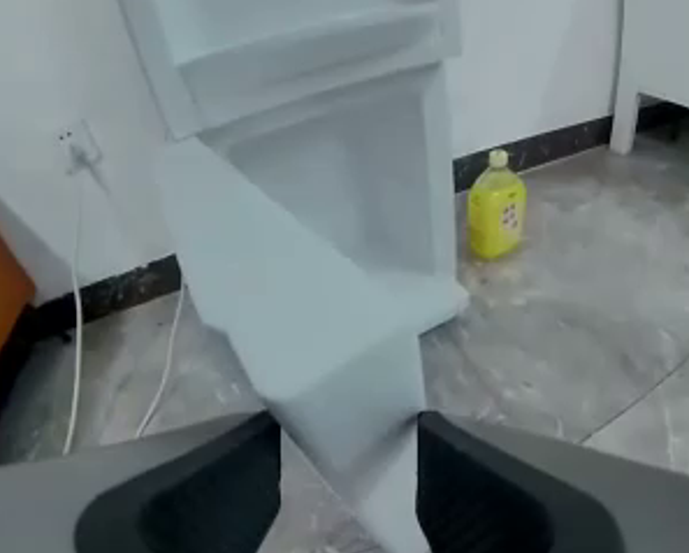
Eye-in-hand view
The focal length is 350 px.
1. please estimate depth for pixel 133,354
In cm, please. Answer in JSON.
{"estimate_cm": 63.5}
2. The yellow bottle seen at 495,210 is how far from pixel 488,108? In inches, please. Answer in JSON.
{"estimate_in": 12.8}
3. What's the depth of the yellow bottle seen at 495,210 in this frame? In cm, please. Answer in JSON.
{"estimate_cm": 58.5}
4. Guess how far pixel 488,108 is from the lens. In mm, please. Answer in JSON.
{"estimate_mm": 735}
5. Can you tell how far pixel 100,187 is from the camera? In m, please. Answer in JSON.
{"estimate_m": 0.590}
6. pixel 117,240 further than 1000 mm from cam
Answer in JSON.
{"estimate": false}
